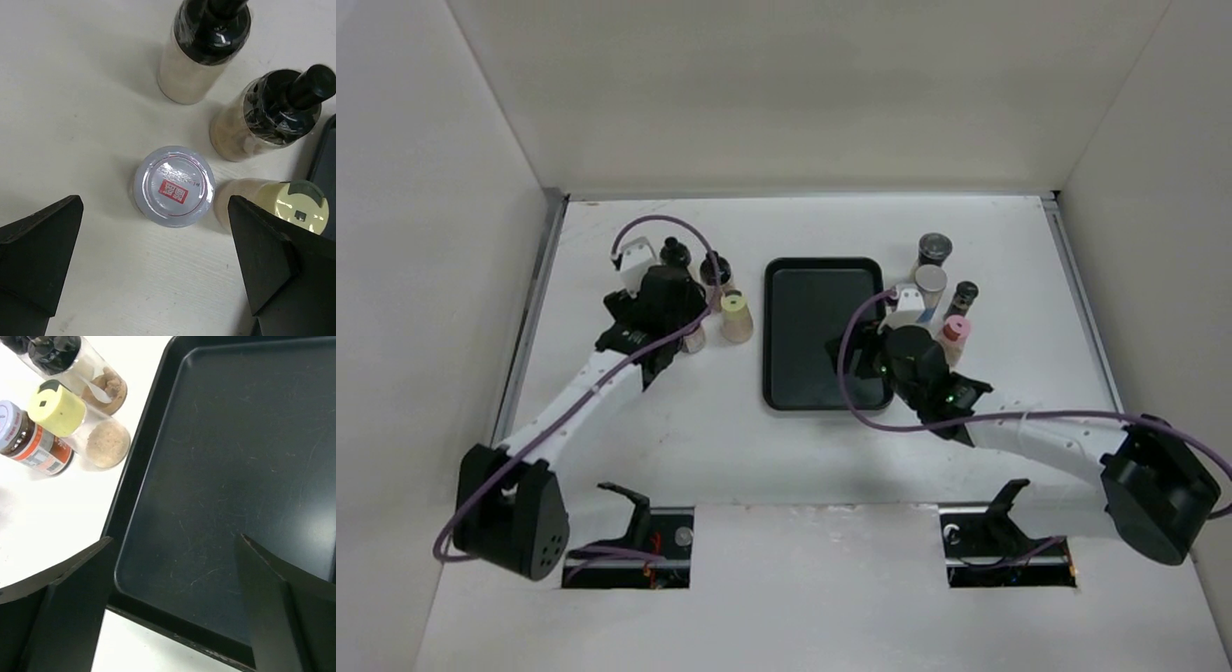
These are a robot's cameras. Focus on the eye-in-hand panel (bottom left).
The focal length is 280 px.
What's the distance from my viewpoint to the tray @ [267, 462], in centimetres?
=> Close to 27 centimetres.
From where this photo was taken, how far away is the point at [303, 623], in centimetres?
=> It's roughly 6 centimetres from the lens.
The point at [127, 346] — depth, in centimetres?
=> Its depth is about 41 centimetres.
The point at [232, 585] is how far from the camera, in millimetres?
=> Around 250 millimetres.
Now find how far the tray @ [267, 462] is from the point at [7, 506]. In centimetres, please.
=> About 39 centimetres, straight-line.
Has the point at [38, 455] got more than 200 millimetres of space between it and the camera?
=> Yes
